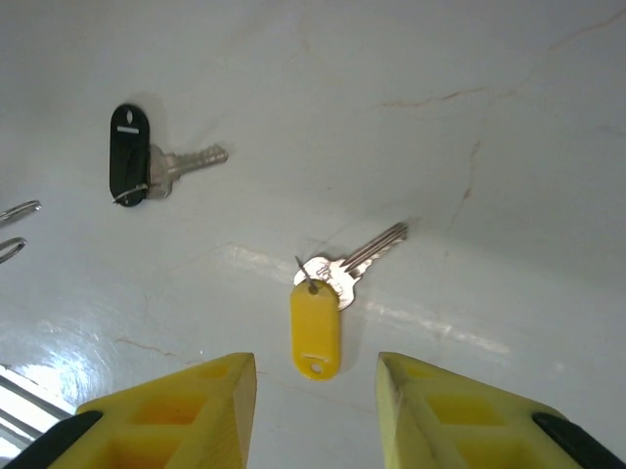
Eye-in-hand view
Would someone who claims the black-tagged key seen at (130, 166) lies right of the image centre be mistaken?
yes
If I push the black-tagged key seen at (130, 166) from its left side, will it move toward the centre or away from the centre of the photo?
toward the centre
With a dark bar growing down from the image's top, would the black-tagged key seen at (130, 166) stay uncovered longer than the yellow-tagged key seen at (315, 333)?
no
Going from the bottom of the image toward the top, which do you get to later: the yellow-tagged key seen at (315, 333) or the black-tagged key seen at (130, 166)?
the black-tagged key
